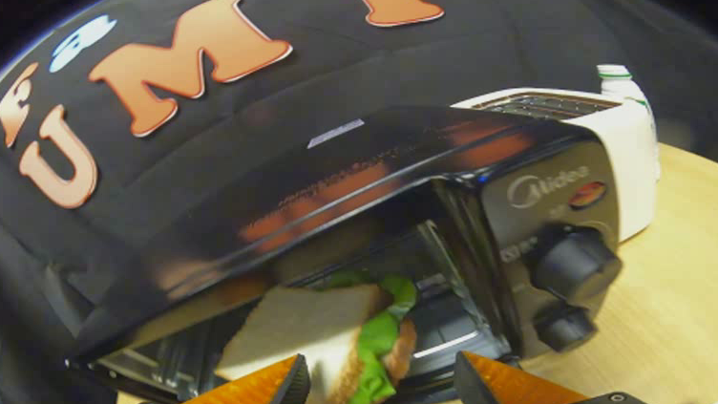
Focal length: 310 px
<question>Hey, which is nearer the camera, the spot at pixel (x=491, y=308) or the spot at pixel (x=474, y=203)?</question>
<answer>The spot at pixel (x=474, y=203).</answer>
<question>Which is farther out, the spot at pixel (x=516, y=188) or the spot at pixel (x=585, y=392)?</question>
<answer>The spot at pixel (x=585, y=392).</answer>
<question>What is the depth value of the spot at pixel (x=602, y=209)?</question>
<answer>9.9 cm.</answer>
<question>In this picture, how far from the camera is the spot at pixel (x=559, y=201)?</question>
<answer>9.5 cm.</answer>
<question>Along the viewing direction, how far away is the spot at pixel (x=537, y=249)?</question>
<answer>10.3 cm.</answer>
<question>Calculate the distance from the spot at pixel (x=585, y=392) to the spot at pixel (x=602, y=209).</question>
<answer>16.2 cm.</answer>
